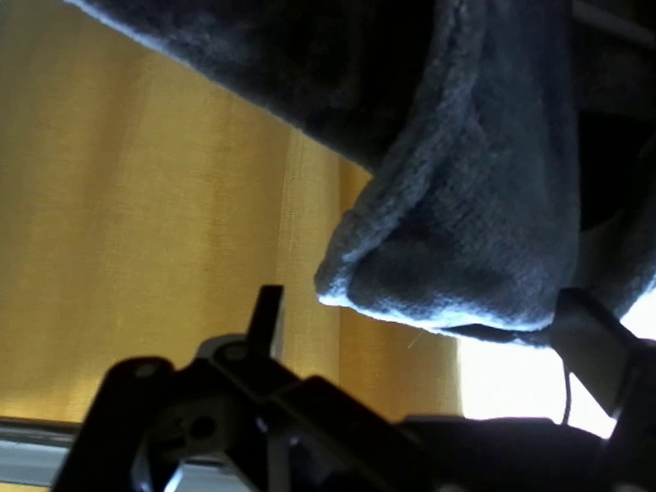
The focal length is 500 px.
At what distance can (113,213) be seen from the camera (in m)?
0.91

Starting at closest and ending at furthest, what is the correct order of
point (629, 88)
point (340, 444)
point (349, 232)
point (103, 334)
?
point (340, 444) < point (349, 232) < point (629, 88) < point (103, 334)

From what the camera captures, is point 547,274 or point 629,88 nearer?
point 547,274

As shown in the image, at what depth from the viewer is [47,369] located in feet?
2.73

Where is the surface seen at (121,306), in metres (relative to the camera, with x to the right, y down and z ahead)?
(-0.355, 0.104, 0.858)

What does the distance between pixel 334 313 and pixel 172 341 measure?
279 millimetres

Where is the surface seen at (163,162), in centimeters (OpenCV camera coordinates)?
(-30.7, -15.5, 93.3)

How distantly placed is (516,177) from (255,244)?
0.76m

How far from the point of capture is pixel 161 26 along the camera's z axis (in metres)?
0.15

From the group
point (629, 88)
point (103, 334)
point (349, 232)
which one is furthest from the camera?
point (103, 334)

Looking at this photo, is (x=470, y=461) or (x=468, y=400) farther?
(x=468, y=400)

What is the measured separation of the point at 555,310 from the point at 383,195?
2.64 inches

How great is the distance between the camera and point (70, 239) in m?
0.89

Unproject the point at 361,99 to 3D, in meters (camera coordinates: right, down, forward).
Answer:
(0.011, -0.048, 0.165)

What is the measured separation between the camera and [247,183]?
3.051 feet

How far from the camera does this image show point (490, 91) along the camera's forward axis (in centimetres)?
14.5

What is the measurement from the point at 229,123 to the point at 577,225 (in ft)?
2.86

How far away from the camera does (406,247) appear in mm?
155

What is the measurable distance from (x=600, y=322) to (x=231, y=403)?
98mm

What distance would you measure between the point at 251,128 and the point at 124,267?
0.35m

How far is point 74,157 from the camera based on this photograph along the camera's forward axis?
3.081 ft

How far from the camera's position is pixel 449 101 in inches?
5.36

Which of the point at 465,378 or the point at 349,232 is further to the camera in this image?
the point at 465,378
